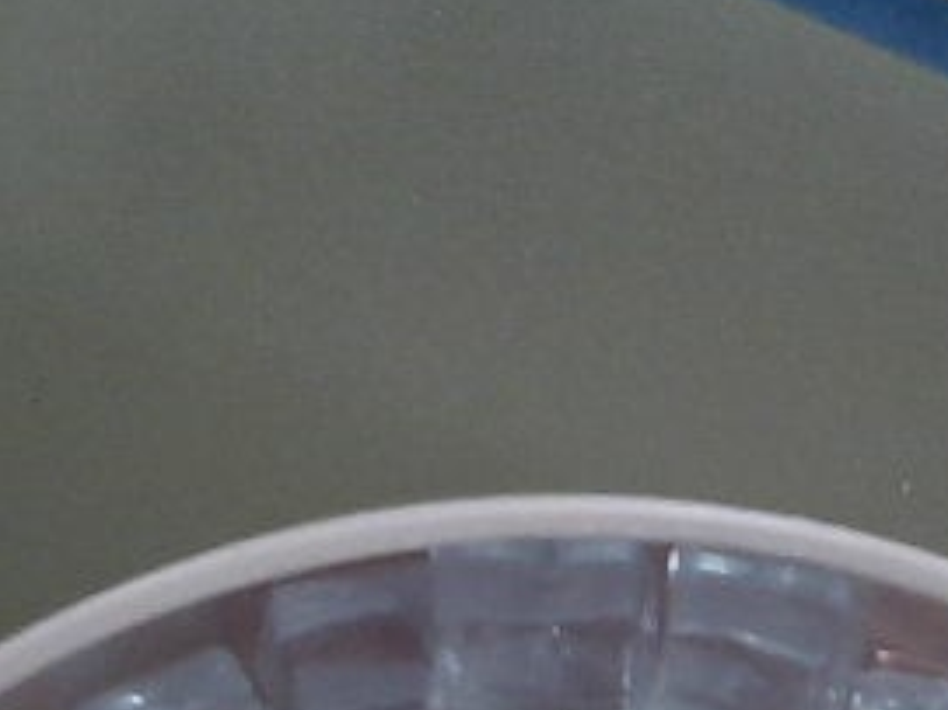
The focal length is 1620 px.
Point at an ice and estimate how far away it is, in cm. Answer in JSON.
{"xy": [547, 620], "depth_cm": 18.3}
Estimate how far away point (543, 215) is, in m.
0.24
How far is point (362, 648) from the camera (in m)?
0.19
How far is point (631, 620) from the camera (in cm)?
18.1
